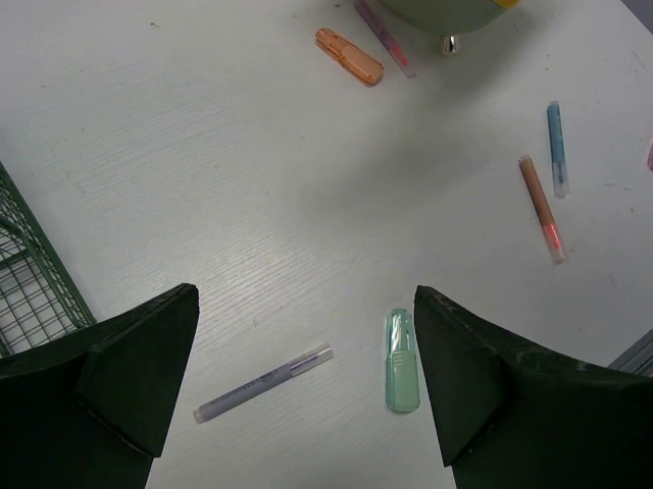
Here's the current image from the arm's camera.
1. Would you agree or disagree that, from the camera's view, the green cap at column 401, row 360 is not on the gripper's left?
agree
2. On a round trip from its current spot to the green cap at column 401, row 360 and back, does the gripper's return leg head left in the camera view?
yes
